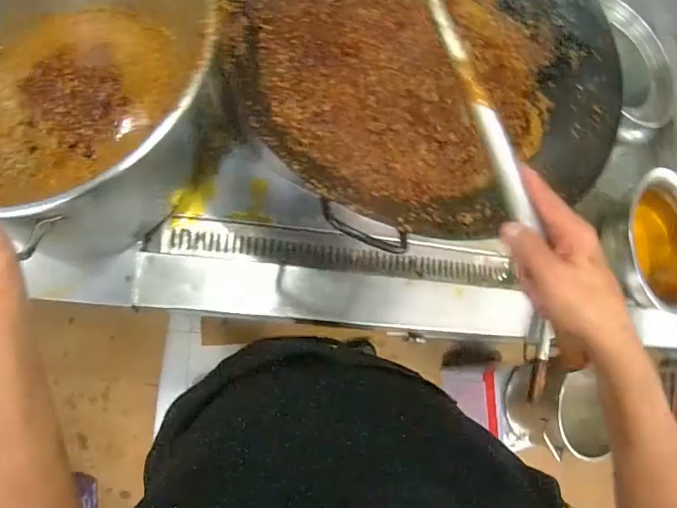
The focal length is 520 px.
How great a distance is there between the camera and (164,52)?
0.63m

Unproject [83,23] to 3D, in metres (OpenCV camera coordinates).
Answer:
(-0.354, -0.330, 0.613)

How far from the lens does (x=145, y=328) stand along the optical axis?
1.76 metres

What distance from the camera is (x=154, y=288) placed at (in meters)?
0.73

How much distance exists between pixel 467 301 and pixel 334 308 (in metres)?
0.23

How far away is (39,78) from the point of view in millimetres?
586

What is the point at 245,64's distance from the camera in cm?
62.6

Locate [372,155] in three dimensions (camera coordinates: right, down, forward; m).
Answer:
(0.042, -0.126, 0.658)

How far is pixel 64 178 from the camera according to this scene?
56.1 cm

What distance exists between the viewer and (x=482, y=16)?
82.1 centimetres

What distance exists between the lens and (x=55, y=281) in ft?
2.19

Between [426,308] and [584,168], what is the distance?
1.111 feet

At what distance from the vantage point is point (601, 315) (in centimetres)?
37.4

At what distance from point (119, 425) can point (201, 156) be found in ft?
3.76

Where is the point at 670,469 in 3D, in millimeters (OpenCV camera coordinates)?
(288, 178, 353)
